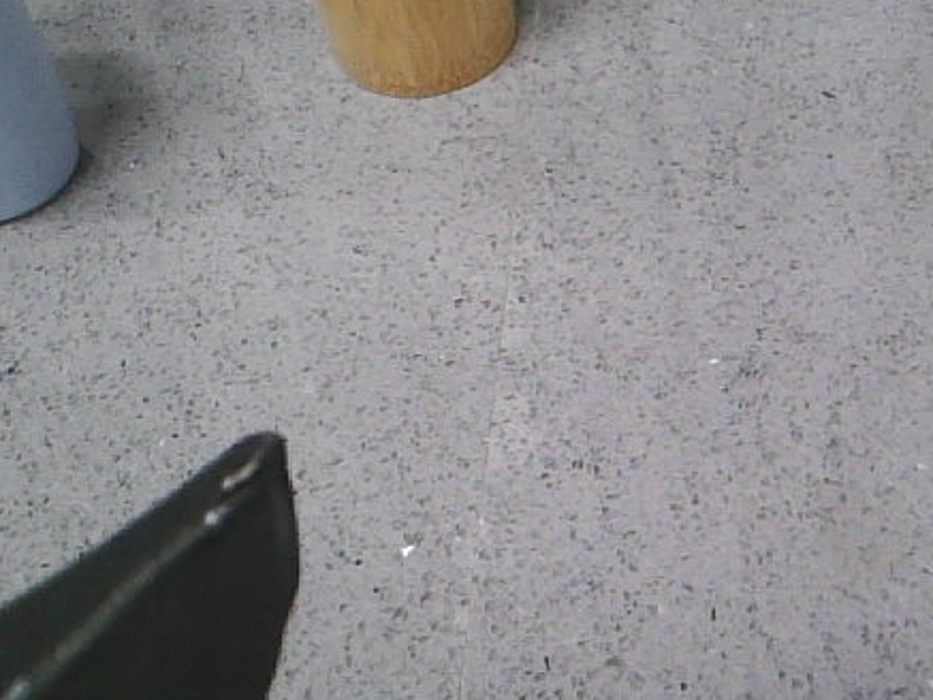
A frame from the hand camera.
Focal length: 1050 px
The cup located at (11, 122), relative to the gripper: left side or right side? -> left
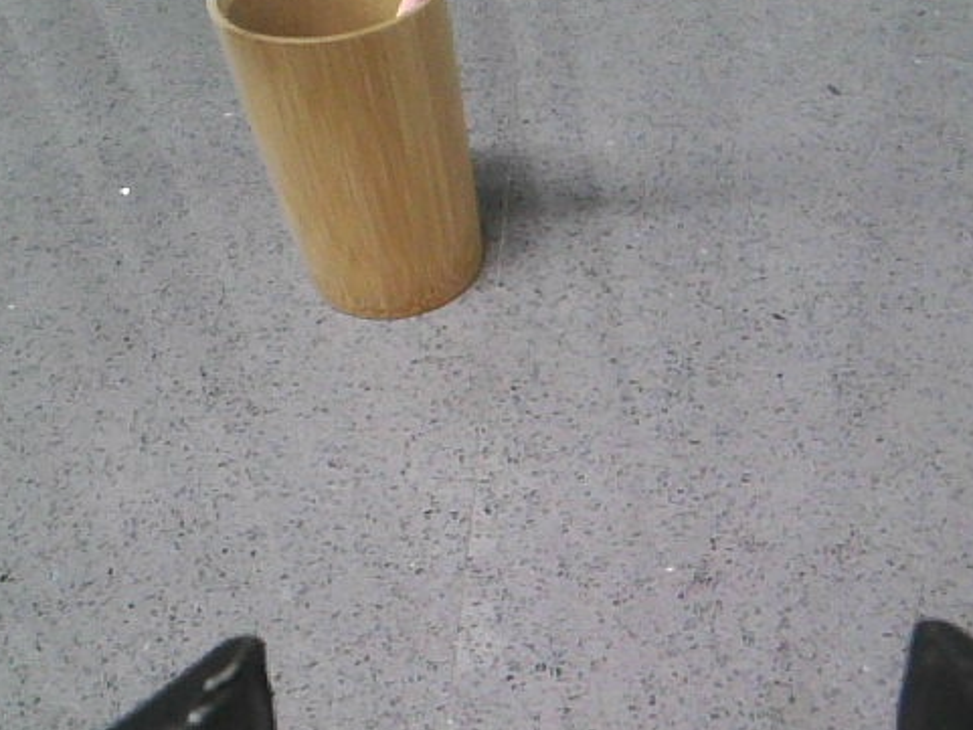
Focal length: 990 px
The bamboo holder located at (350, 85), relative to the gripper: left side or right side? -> left
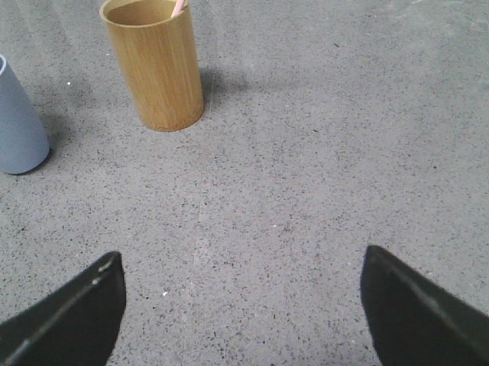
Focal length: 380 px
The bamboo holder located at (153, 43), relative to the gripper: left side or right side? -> left
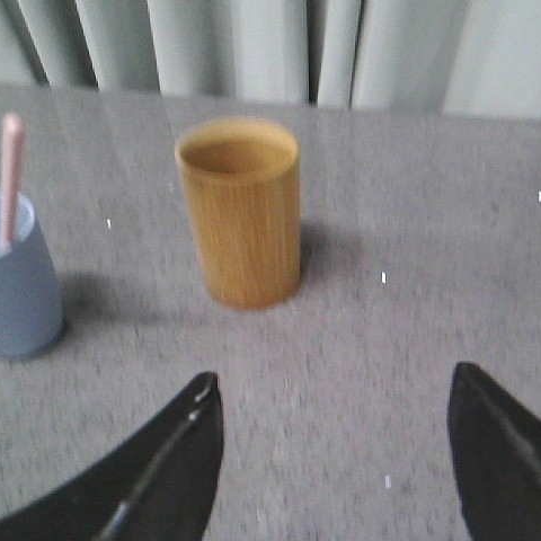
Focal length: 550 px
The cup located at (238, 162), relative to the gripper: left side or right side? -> left
